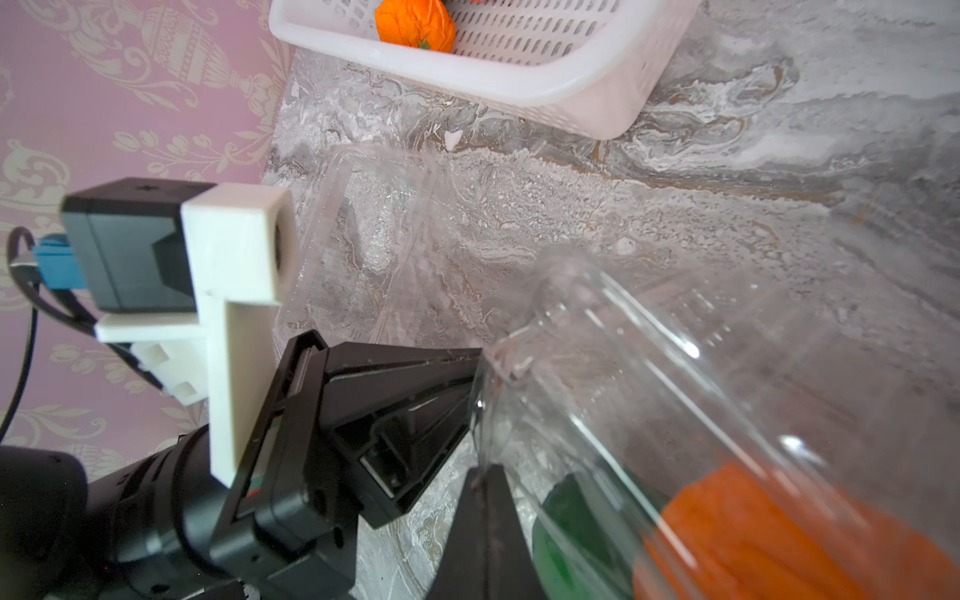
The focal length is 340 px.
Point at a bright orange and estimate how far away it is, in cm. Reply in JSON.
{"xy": [415, 23], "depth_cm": 26.7}
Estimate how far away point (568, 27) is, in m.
0.242
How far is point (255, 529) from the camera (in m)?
0.098
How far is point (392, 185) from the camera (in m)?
0.331
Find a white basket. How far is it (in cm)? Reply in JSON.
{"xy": [565, 63], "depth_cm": 11.6}
